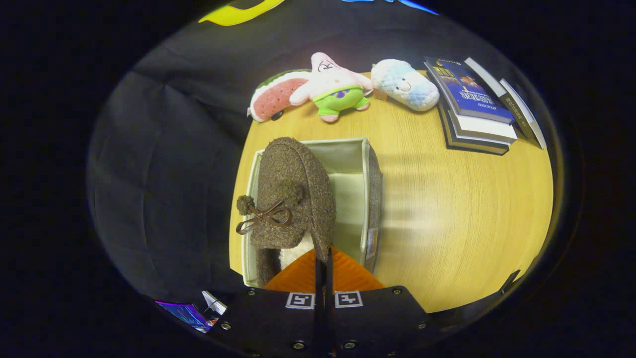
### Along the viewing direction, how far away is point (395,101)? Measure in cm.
34.5 cm

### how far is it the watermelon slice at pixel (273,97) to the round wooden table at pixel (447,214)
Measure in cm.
57.2 cm

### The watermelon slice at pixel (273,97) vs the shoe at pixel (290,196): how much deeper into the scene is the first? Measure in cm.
27.7 cm

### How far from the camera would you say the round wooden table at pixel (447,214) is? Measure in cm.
25.0 cm

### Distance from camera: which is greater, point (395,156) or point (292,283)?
point (395,156)

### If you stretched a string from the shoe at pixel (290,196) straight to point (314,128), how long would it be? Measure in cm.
35.8 cm

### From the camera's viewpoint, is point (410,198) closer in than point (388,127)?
yep

